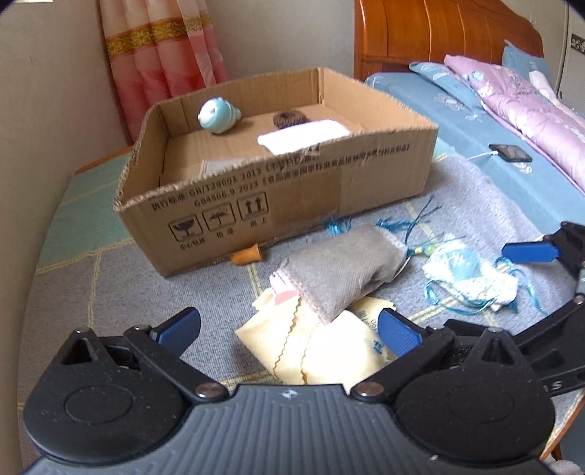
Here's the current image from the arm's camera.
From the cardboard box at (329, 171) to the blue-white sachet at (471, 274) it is 129 mm.
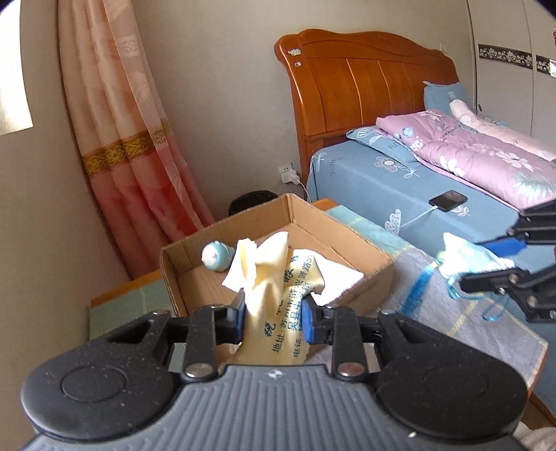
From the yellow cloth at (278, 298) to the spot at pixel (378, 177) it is 886 mm.
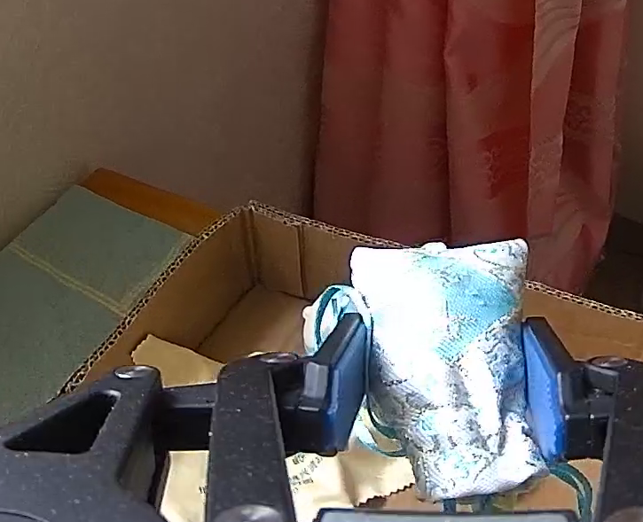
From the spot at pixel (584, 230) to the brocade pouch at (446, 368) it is 903 mm.
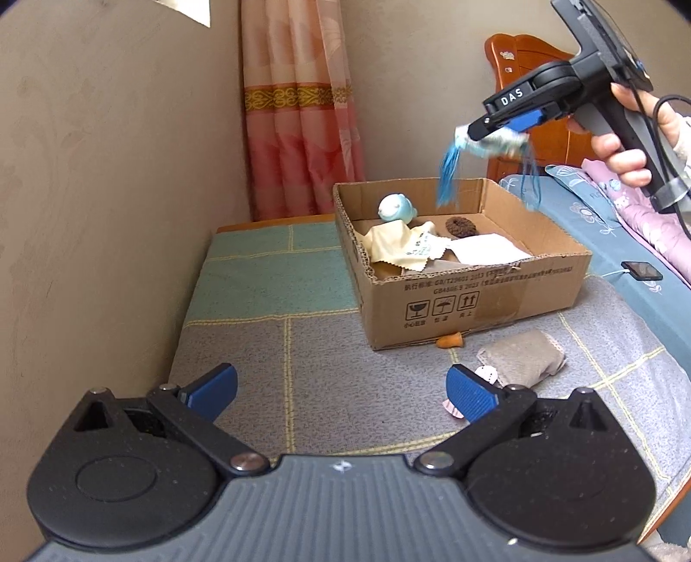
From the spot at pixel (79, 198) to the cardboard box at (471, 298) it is 318 mm.
